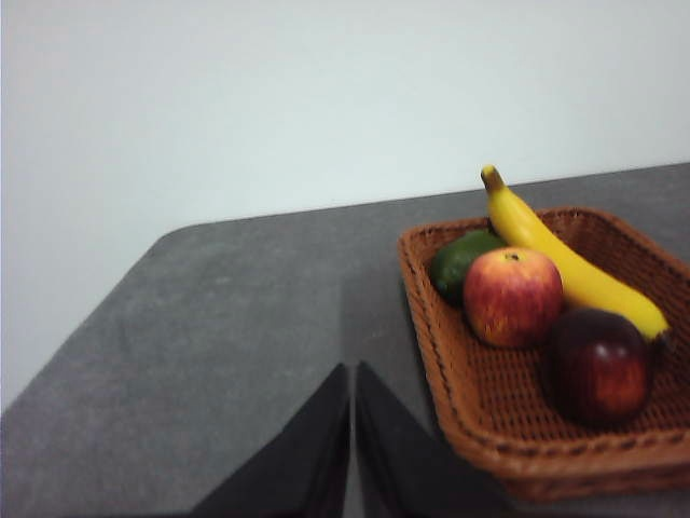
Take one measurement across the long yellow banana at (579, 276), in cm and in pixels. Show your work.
True span ≈ 17.4 cm
Opposite edges: (488, 198), (652, 338)
Span in the image = √((652 - 488)² + (338 - 198)²) = 216 px
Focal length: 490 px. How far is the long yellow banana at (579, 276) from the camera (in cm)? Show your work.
Distance from the camera = focal length × true span / span in the image = 490 × 17.4 / 216 = 39.5 cm
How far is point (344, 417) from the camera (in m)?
0.102
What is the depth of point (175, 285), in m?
0.567
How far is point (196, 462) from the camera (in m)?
0.317
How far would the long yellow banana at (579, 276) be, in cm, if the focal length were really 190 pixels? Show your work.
Distance from the camera = focal length × true span / span in the image = 190 × 17.4 / 216 = 15.3 cm
